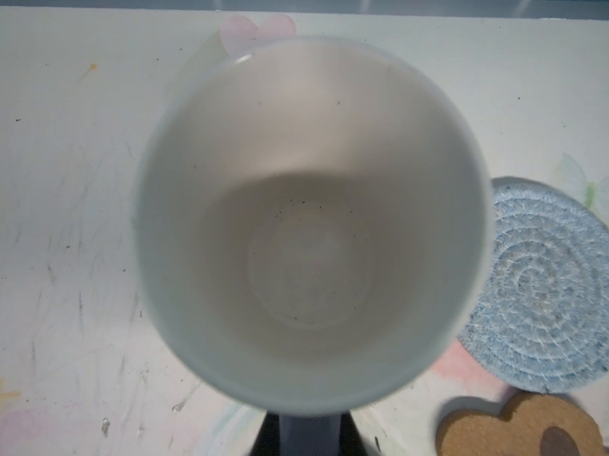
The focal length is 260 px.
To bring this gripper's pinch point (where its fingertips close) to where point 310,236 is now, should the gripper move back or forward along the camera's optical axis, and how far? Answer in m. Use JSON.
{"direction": "forward", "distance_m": 0.045}

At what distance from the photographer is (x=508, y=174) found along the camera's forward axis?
163mm

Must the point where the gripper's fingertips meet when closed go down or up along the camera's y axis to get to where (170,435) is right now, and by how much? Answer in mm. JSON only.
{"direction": "down", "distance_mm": 50}

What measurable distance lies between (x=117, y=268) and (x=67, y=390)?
6.8 centimetres

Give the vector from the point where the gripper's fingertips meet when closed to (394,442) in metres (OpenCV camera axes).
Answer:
(0.049, 0.051, 0.041)

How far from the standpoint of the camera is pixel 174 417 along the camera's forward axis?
136 mm

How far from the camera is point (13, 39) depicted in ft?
0.634

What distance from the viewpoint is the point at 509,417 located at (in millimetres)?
130

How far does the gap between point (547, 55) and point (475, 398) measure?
21.4 cm

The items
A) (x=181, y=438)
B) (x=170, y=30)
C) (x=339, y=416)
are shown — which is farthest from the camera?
(x=170, y=30)

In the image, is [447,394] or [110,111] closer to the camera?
[447,394]

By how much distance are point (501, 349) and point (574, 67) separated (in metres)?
0.183

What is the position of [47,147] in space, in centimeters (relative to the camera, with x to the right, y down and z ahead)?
(-16.9, -4.9, 17.4)

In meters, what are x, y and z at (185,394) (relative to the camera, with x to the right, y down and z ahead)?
(-0.067, 0.088, 0.139)

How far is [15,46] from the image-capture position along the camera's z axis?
0.192 metres

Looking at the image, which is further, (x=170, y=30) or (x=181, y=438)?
(x=170, y=30)

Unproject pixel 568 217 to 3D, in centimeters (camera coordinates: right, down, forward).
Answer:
(15.9, -0.6, 15.4)

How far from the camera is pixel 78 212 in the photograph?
164 millimetres

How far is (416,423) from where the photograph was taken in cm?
13.3

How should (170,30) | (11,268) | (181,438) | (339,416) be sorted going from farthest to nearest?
(170,30), (11,268), (181,438), (339,416)

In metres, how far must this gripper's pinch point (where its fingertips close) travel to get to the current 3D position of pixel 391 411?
0.075

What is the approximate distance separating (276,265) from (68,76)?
0.640ft

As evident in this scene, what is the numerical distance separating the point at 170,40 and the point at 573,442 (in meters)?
0.336

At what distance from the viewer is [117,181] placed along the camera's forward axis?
16.8cm

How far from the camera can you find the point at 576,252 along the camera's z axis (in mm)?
150

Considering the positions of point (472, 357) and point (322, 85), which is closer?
point (322, 85)

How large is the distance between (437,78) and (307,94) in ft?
0.489
